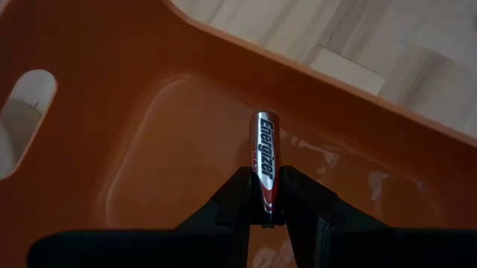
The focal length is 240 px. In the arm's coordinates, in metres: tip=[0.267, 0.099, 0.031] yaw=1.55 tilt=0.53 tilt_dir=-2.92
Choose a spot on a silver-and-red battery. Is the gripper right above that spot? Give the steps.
Silver-and-red battery: pixel (264, 141)
Going straight down, the gripper lands at: (262, 178)
Gap right in the picture: about 0.003 m
Gap up in the picture: about 0.016 m
Picture right, in the arm's axes = (cos(yaw), sin(yaw)) = (cos(1.55), sin(1.55)) = (0.021, 1.000)
Picture up, in the arm's axes = (-sin(yaw), cos(yaw)) = (-1.000, 0.021)
Move = gap right * picture right + gap up * picture up = 0.003 * (0.021, 1.000) + 0.016 * (-1.000, 0.021) = (-0.016, 0.003) m
Target = tip + move = (0.267, 0.099) + (-0.016, 0.003) = (0.251, 0.102) m
Distance to move = sqrt((-0.016)^2 + 0.003^2) = 0.016 m
Lined up (within 0.02 m)? 0.016 < 0.02, so yes
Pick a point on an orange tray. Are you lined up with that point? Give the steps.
Orange tray: pixel (148, 112)
Going straight down, the gripper lands at: (262, 178)
Gap right in the picture: about -0.075 m
Gap up in the picture: about 0.042 m
Picture right, in the arm's axes = (cos(yaw), sin(yaw)) = (cos(1.55), sin(1.55)) = (0.021, 1.000)
Picture up, in the arm's axes = (-sin(yaw), cos(yaw)) = (-1.000, 0.021)
Move = gap right * picture right + gap up * picture up = -0.075 * (0.021, 1.000) + 0.042 * (-1.000, 0.021) = (-0.044, -0.074) m
Target = tip + move = (0.267, 0.099) + (-0.044, -0.074) = (0.223, 0.025) m
Distance to move = sqrt((-0.044)^2 + (-0.074)^2) = 0.086 m
Lined up (within 0.02 m)? 0.086 >= 0.02, so no
